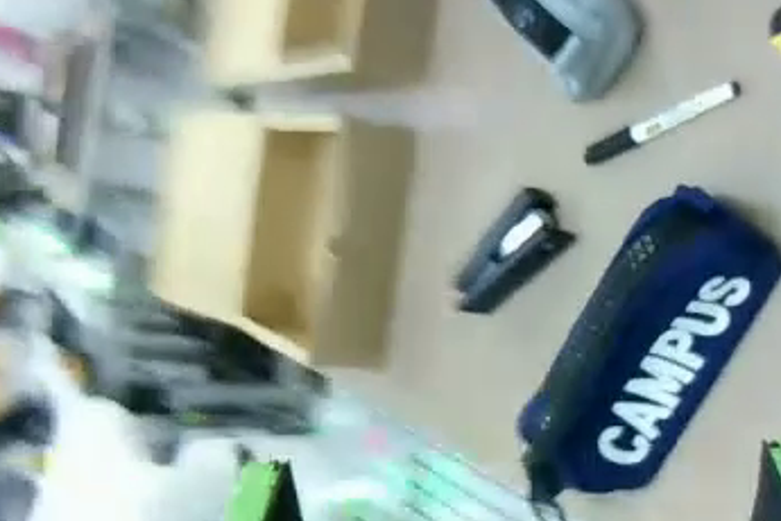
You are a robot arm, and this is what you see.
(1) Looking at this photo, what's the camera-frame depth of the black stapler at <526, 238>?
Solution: Around 63.5 cm.
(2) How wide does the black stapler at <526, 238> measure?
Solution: About 5.0 cm across.
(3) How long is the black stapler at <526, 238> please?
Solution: That's around 11.6 cm.
